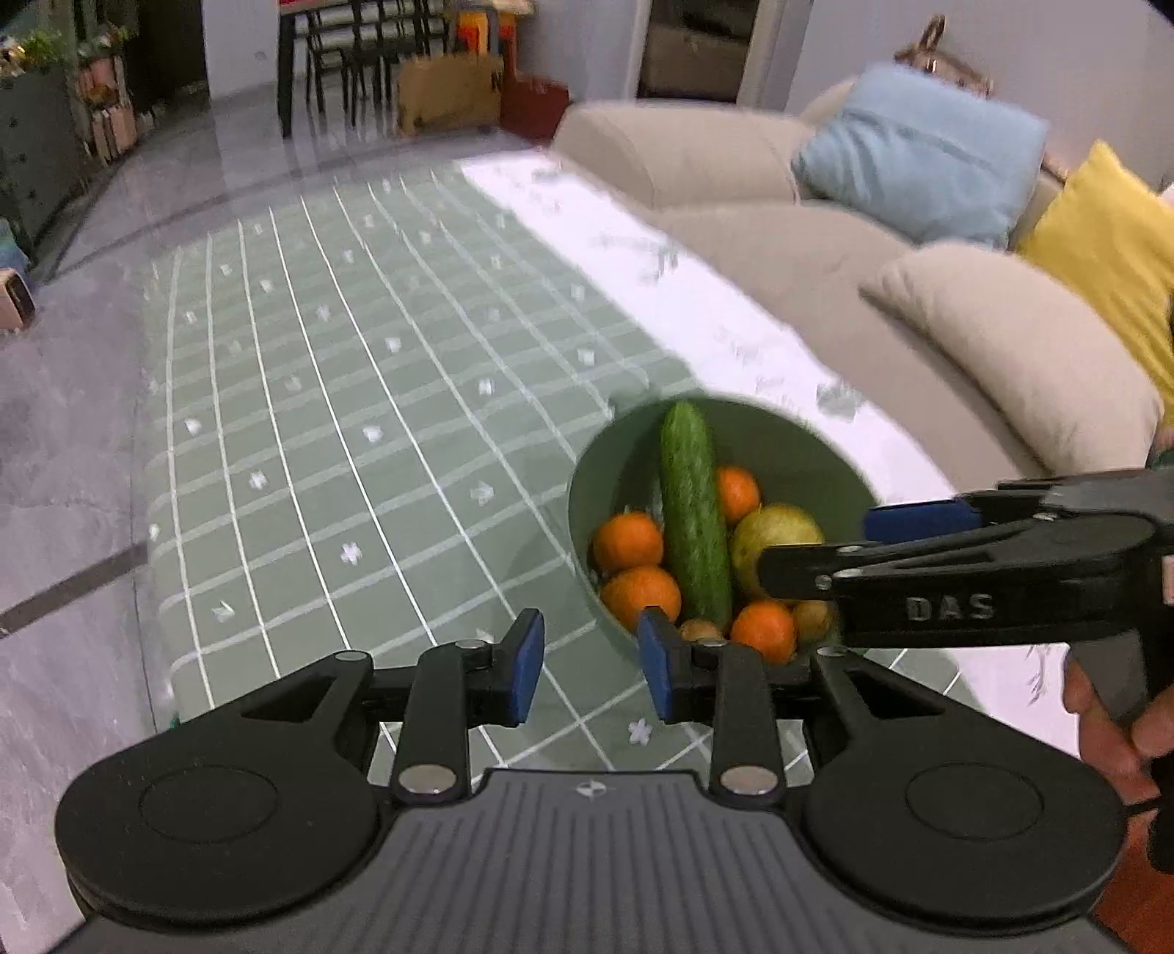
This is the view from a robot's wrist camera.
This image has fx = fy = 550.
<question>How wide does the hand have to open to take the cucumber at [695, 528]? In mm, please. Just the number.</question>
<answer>35</answer>
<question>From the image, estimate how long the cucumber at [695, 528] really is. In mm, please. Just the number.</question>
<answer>132</answer>
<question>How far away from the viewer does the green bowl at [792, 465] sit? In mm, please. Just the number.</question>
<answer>349</answer>
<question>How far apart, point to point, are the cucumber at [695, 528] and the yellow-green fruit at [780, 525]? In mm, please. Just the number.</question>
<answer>52</answer>
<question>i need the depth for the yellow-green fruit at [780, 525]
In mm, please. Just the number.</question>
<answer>312</answer>
